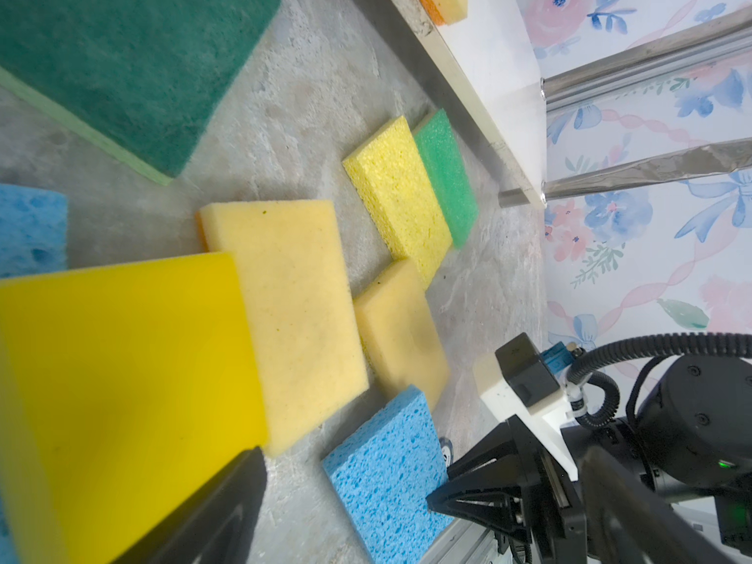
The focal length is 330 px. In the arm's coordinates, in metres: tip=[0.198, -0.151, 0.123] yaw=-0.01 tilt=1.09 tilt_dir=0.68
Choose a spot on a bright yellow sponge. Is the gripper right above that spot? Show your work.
Bright yellow sponge: at (112, 383)
Where the gripper would land: (249, 421)
Gap right in the picture ≈ -0.049 m
Gap up in the picture ≈ 0.023 m
Picture right, in the arm's axes = (cos(yaw), sin(yaw)) = (cos(-0.01), sin(-0.01)) = (1.000, -0.010)
Picture up, in the arm's axes = (-sin(yaw), cos(yaw)) = (0.010, 1.000)
Move = gap right × picture right + gap up × picture up = -0.049 × (1.000, -0.010) + 0.023 × (0.010, 1.000) = (-0.049, 0.023) m
New position = tip + move = (0.198, -0.151) + (-0.049, 0.023) = (0.149, -0.128) m
Distance to move = √((-0.049)² + 0.023²) = 0.054 m
Lined up (within 0.02 m)? 0.054 ≥ 0.02, so no
